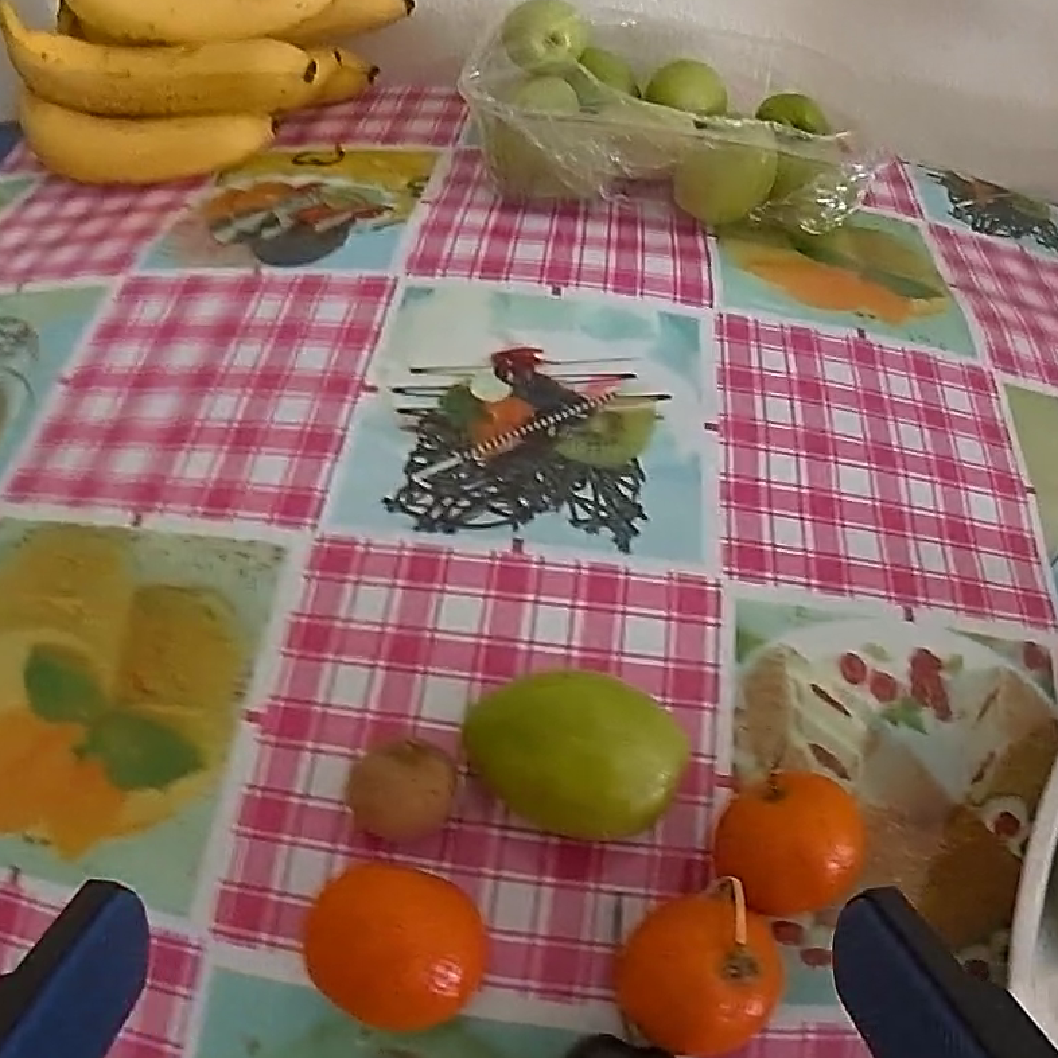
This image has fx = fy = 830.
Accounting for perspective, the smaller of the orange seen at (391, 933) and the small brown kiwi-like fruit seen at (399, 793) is the small brown kiwi-like fruit.
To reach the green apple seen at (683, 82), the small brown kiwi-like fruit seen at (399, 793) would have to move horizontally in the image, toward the right.
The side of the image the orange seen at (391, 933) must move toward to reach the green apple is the right.
